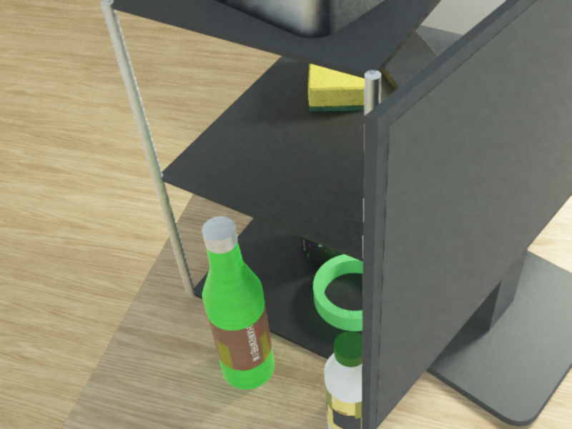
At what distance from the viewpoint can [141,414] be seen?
73.7 cm

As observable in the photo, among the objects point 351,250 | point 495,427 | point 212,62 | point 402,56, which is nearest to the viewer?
point 351,250

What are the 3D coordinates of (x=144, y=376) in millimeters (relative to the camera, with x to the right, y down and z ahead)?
(-162, 185, 770)

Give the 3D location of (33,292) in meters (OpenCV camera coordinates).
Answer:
(-0.637, 0.196, 1.700)

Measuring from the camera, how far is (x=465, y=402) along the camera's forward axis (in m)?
0.718

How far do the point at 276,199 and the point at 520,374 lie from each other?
0.327 metres

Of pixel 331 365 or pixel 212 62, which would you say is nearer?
pixel 331 365

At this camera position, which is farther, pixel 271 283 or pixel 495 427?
pixel 271 283

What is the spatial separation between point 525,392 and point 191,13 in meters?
0.507

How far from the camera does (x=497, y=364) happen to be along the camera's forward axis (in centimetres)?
73.5

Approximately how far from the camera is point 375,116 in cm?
32.0

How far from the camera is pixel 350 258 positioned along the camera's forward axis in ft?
2.722

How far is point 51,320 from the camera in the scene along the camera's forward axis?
5.359 feet

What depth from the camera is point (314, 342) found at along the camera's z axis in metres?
0.778

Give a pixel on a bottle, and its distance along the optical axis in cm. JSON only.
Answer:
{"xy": [344, 382], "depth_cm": 61.8}

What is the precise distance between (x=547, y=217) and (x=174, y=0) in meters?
0.416

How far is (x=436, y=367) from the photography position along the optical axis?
2.421 ft

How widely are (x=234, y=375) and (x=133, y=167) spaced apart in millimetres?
1370
